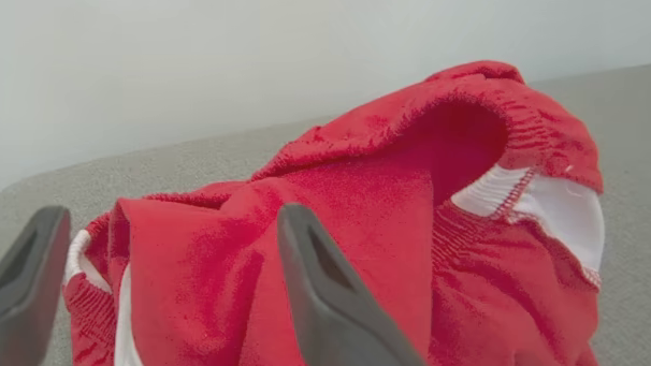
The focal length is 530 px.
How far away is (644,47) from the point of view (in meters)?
0.863

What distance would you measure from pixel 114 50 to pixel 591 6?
24.11 inches

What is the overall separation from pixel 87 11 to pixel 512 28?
0.523 m

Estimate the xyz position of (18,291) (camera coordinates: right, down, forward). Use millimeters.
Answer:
(-48, 17, 74)

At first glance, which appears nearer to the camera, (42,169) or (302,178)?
(302,178)

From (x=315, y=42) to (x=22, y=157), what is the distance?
34.5 centimetres

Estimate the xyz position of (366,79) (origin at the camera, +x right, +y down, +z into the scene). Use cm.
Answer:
(4.5, -12.5, 67.5)

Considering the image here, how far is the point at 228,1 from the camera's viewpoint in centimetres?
53.3

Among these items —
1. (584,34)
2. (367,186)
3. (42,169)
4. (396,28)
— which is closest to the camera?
(367,186)

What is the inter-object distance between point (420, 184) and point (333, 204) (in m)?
0.026

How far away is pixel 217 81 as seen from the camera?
22.63 inches

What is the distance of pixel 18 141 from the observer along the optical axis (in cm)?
49.1

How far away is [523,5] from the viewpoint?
28.56 inches

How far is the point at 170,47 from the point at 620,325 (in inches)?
17.08

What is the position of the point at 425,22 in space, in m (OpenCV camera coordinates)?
(0.110, -0.187, 0.667)

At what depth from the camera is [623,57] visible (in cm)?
85.5

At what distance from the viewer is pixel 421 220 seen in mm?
155

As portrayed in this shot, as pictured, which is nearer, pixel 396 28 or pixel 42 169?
pixel 42 169

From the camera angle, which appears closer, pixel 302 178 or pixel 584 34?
pixel 302 178

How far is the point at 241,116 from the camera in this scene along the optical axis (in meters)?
0.615

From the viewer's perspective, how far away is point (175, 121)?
0.575 m

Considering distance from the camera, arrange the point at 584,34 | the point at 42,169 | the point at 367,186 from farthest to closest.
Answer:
the point at 584,34, the point at 42,169, the point at 367,186

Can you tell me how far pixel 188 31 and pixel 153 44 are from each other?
0.039 m
